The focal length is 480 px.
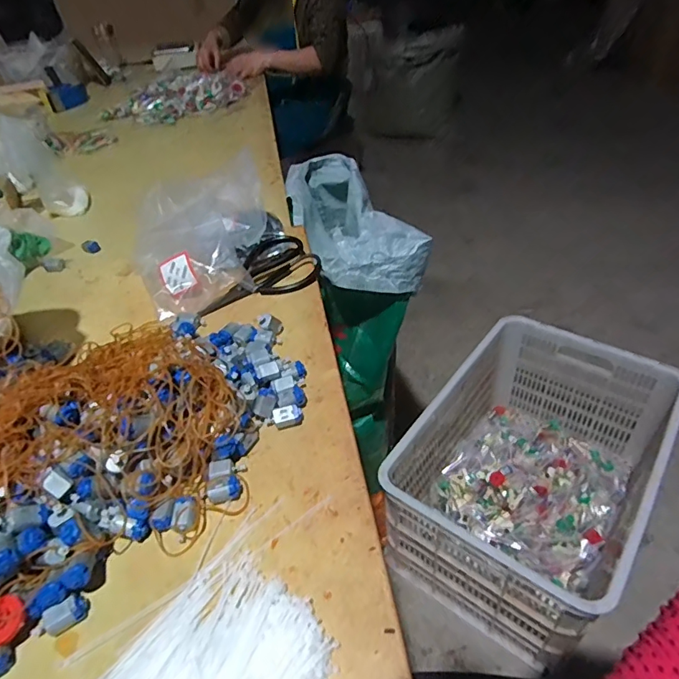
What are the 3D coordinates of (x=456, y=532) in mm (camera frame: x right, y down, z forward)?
(197, 325, 810)

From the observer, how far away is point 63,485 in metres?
0.388

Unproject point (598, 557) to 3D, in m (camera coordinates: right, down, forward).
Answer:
(0.522, 0.440, 0.969)

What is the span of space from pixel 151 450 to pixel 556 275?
1.664 m

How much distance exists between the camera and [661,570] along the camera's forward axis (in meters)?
0.993

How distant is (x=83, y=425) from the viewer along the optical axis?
1.380ft

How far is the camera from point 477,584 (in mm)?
866

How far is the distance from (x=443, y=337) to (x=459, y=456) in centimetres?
45.9

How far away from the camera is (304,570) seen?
369 millimetres

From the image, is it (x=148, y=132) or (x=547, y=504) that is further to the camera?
(x=148, y=132)

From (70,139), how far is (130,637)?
118.8cm

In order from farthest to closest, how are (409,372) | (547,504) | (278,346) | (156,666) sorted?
(409,372)
(547,504)
(278,346)
(156,666)

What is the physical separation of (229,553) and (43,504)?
0.500 ft

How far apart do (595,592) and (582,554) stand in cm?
6.8

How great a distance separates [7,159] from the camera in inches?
32.73

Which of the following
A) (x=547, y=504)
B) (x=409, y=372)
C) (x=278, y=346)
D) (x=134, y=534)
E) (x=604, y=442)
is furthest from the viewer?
(x=409, y=372)

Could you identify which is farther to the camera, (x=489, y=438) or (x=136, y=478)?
(x=489, y=438)

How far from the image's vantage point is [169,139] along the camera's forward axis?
1234 mm

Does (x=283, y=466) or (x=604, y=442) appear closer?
(x=283, y=466)

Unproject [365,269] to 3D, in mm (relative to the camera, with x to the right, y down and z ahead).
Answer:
(37, -98, 681)

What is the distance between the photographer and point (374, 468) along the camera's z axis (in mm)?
890

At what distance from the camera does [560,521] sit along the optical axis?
3.272ft

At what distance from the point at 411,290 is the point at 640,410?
0.763m
